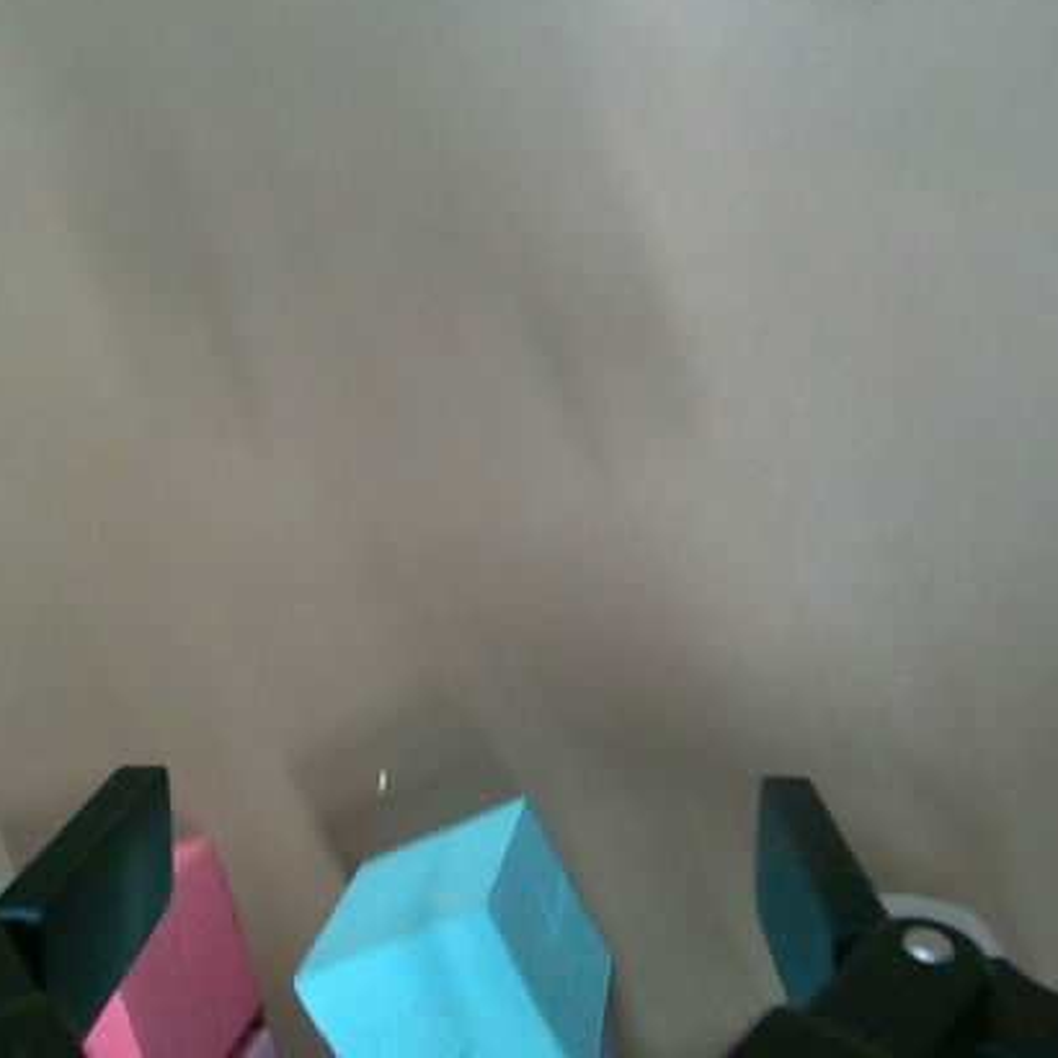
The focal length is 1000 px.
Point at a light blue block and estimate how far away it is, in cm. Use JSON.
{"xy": [460, 948], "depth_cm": 25.2}
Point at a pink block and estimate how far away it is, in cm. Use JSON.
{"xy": [187, 1005], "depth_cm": 29.5}
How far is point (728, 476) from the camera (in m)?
0.283
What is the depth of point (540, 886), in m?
0.284
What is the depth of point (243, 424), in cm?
30.7
